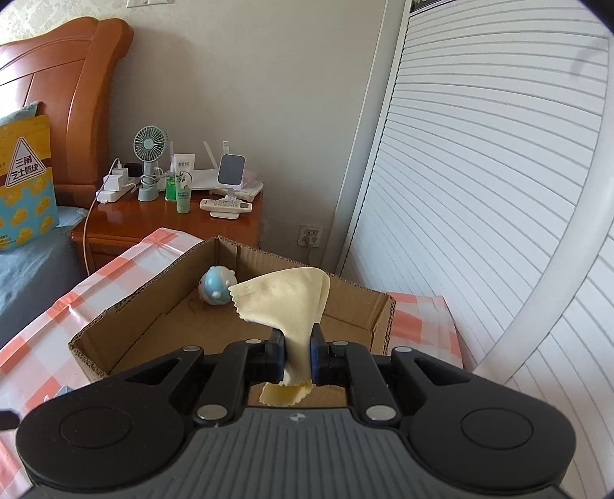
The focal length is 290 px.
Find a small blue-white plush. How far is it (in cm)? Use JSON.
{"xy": [214, 285], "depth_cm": 32.8}
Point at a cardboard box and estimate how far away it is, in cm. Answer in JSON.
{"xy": [165, 316], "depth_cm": 31.4}
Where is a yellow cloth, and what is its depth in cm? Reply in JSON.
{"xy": [286, 300], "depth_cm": 14.3}
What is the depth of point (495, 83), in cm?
32.3
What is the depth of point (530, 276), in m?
0.282
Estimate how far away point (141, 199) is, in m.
0.718
